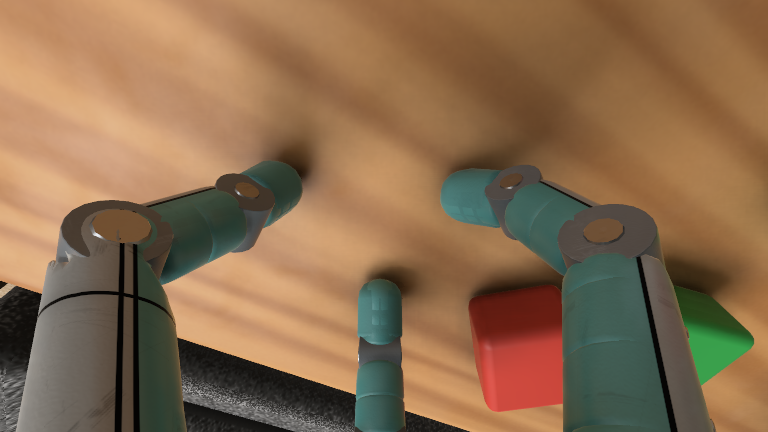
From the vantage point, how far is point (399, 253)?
0.490 feet

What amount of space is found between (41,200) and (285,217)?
89 mm

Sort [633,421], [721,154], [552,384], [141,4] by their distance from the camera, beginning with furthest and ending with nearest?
[552,384] > [721,154] > [141,4] > [633,421]

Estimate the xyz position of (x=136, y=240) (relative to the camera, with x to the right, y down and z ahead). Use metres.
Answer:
(-0.046, 0.005, 0.068)

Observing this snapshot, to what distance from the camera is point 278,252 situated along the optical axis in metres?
0.149

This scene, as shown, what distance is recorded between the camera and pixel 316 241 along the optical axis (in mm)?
146

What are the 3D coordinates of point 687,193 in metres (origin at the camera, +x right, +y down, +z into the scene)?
(0.114, -0.008, 0.136)

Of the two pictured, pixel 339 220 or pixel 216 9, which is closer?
pixel 216 9

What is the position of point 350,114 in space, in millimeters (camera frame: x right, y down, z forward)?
(-11, -33, 119)

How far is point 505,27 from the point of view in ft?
0.346

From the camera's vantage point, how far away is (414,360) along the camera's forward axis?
0.613 feet

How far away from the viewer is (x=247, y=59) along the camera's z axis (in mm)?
109

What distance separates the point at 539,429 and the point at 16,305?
0.925m

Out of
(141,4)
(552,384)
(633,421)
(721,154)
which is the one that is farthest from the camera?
(552,384)

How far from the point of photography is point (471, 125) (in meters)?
0.121

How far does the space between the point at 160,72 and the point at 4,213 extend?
9.0 centimetres

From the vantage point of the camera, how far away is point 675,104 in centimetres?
11.8

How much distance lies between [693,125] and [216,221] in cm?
15.1

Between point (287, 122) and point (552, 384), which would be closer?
point (287, 122)

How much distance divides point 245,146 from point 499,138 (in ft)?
0.285

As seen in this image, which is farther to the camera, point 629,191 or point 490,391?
point 490,391

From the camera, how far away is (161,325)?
60mm

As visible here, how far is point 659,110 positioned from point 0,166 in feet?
0.740
